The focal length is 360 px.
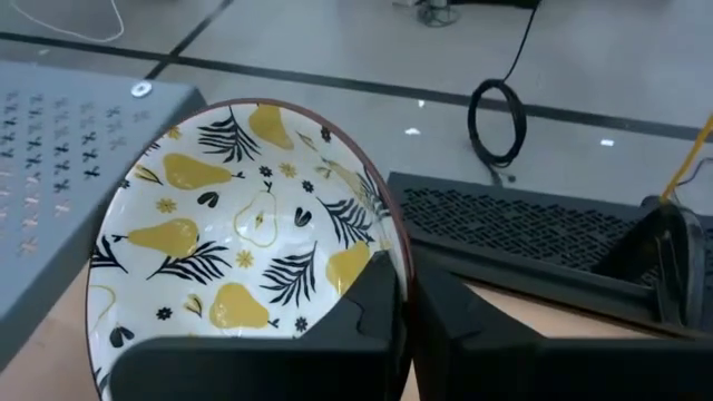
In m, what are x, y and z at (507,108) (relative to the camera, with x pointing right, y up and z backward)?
(0.596, 0.372, -1.425)

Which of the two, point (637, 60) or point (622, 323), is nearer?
point (622, 323)

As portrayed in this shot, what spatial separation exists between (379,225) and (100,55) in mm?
2346

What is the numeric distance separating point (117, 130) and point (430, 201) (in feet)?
1.57

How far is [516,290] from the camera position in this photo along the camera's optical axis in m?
0.22

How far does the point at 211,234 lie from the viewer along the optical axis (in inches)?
5.74

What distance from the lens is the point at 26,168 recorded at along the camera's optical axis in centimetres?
14.1

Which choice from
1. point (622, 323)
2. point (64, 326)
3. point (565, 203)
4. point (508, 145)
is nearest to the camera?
point (622, 323)

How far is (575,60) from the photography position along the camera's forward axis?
1.50 m

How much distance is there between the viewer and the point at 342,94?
156.8 centimetres

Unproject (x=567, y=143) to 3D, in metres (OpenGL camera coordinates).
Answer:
(0.739, 0.207, -1.256)

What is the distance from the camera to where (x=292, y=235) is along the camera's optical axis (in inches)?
5.47

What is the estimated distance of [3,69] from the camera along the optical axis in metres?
0.18

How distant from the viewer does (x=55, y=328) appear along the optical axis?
0.25 m

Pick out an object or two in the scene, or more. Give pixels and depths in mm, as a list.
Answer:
- bowl [240, 262]: 143 mm

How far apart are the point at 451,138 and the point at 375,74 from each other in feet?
1.67

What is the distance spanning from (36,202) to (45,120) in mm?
47

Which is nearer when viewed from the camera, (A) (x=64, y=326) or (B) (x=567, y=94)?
(A) (x=64, y=326)
